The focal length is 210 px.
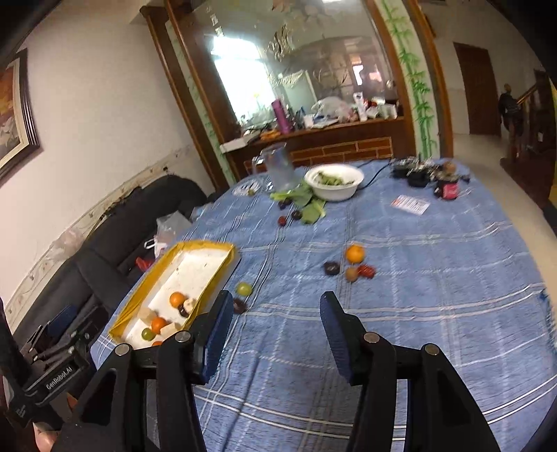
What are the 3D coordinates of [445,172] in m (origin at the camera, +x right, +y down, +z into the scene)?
(0.403, -0.159, 0.368)

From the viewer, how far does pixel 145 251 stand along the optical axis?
1.071 m

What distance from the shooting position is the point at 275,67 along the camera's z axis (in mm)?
1049

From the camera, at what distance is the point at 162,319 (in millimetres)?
336

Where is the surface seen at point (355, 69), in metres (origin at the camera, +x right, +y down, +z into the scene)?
(0.484, -1.030, 0.907)

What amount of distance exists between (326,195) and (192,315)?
1.308 ft

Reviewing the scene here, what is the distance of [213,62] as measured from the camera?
3.843 feet

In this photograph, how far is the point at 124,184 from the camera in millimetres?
1196

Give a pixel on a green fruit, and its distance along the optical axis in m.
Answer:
(244, 288), 0.355 m

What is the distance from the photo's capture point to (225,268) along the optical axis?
0.401m

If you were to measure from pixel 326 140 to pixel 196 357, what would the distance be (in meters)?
1.243

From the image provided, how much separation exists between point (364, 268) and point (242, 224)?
35.8 cm

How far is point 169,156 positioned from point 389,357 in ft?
6.167

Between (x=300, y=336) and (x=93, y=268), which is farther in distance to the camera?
(x=93, y=268)

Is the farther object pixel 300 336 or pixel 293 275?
pixel 293 275

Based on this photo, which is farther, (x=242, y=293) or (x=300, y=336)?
(x=242, y=293)

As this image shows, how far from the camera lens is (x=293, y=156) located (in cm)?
123.3

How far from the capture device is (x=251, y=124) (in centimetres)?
144.8

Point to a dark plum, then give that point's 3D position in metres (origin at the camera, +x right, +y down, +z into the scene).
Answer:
(331, 268), at (0.090, 0.045, 0.333)
